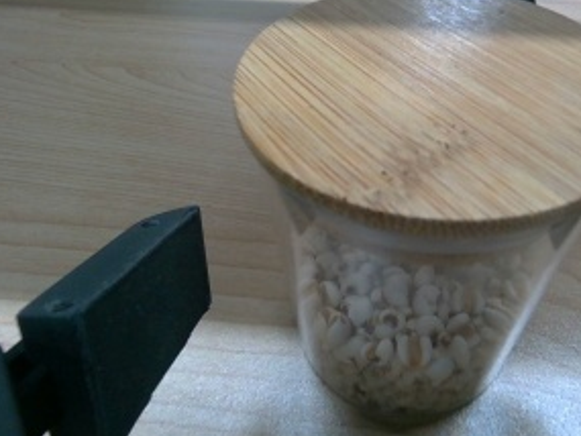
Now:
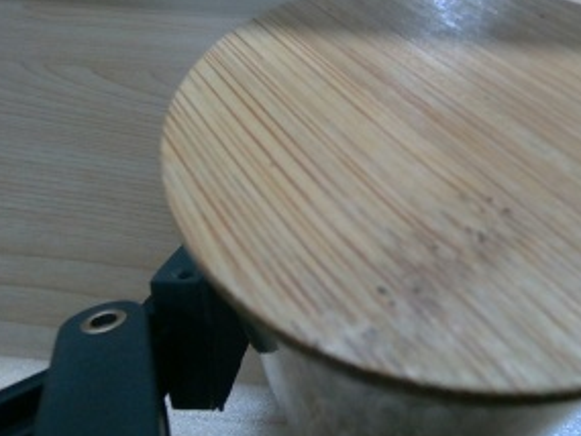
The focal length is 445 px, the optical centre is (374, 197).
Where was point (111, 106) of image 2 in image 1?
[146, 102]
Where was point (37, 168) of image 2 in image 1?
[85, 154]
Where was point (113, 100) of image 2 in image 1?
[147, 96]
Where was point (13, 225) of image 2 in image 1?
[69, 201]
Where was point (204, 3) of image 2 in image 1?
[223, 10]
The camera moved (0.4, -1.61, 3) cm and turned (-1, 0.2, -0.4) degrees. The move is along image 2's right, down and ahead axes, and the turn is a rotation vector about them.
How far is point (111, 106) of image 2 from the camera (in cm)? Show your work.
Same point in image 1: (146, 102)
Lens distortion: small
Without the rotation = (146, 102) rotated by (1, -0.2, 0.4) degrees = (144, 92)
Shift in x = 144 − 111 = 33 px
Pixels from centre = 144 − 374 = -230 px
Depth = (focal length × move right − pixels from centre × move ahead) ÷ shift = (445 × 0.4 − (-230) × 3) ÷ 33 = (178 − (-690)) ÷ 33 = 868 ÷ 33 = 26.3 cm
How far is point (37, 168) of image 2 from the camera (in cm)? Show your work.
Same point in image 1: (85, 154)
Lens distortion: small
Without the rotation = (85, 154) rotated by (1, -0.2, 0.4) degrees = (83, 144)
Shift in x = 83 − 37 = 46 px
Pixels from centre = 83 − 374 = -291 px
Depth = (focal length × move right − pixels from centre × move ahead) ÷ shift = (445 × 0.4 − (-291) × 3) ÷ 46 = (178 − (-873)) ÷ 46 = 1051 ÷ 46 = 22.8 cm
